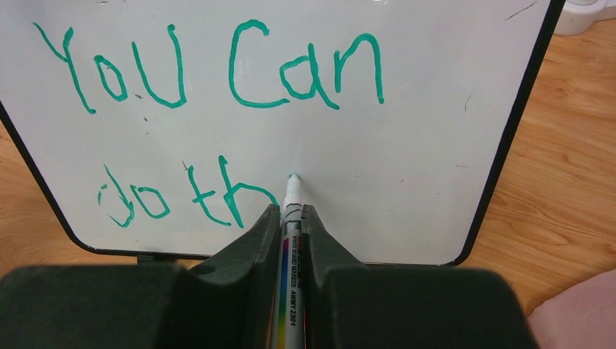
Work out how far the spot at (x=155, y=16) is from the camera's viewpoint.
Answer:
~0.162 meters
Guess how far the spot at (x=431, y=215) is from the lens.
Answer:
~0.218 meters
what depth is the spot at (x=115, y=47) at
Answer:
~0.173 meters
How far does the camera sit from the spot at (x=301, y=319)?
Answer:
~0.092 meters
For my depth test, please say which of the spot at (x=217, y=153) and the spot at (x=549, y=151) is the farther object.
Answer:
the spot at (x=549, y=151)
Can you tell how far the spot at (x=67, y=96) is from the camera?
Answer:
~0.191 meters
